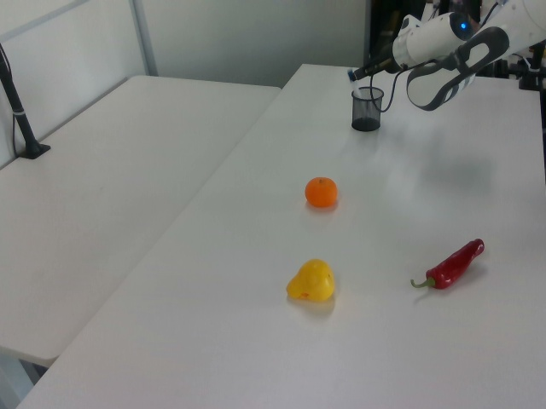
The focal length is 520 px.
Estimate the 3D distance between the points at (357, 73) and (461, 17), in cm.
30.8
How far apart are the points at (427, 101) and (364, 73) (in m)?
0.236
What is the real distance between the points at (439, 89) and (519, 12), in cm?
21.2
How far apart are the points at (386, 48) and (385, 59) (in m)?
0.026
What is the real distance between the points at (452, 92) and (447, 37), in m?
0.119
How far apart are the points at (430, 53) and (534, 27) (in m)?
0.251
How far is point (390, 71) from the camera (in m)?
1.317
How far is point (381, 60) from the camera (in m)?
1.310
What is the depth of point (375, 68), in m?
1.337
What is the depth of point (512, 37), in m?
1.000
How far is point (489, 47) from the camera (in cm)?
101.9
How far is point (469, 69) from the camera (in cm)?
106.5
